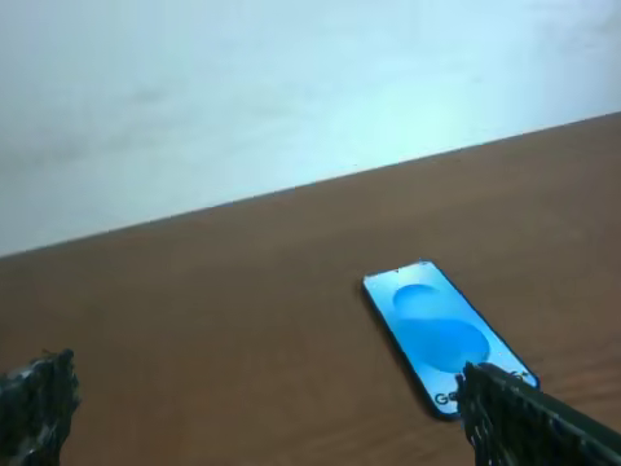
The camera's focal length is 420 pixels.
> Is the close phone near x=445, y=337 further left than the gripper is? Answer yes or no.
No
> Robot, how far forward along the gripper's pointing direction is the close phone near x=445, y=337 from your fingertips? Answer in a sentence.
Along the gripper's pointing direction, the close phone near x=445, y=337 lies ahead of the fingertips by 19.4 centimetres.
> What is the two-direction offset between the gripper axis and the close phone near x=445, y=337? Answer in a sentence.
In the tool frame, pointing the fingers straight at the close phone near x=445, y=337 calls for a shift of 13.7 centimetres right and 14.9 centimetres down.
